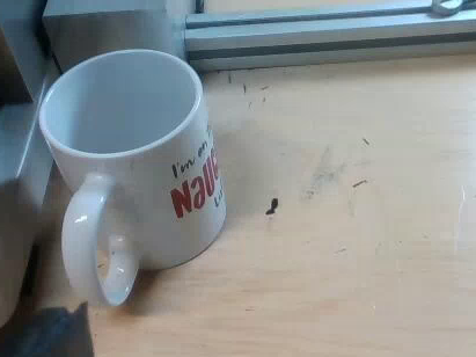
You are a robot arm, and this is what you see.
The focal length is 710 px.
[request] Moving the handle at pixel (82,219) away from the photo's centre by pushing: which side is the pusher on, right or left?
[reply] right
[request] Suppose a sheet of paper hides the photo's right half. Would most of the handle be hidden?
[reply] no
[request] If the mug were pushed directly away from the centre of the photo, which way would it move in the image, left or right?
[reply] left
